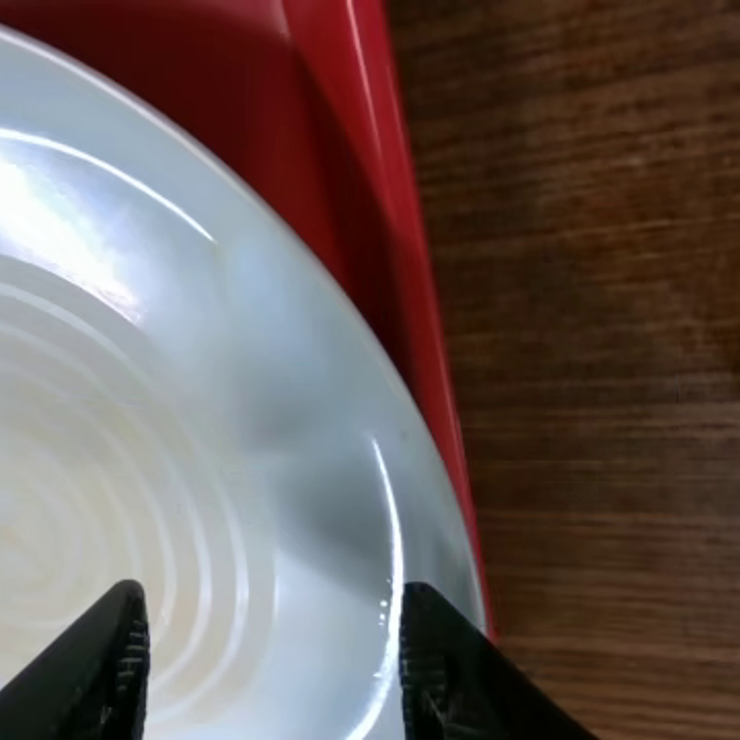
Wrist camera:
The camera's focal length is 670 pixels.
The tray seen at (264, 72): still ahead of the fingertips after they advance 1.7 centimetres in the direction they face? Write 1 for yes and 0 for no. 1
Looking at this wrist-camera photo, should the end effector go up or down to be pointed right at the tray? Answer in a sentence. From the wrist cam's viewpoint, getting the tool on the tray means going up.
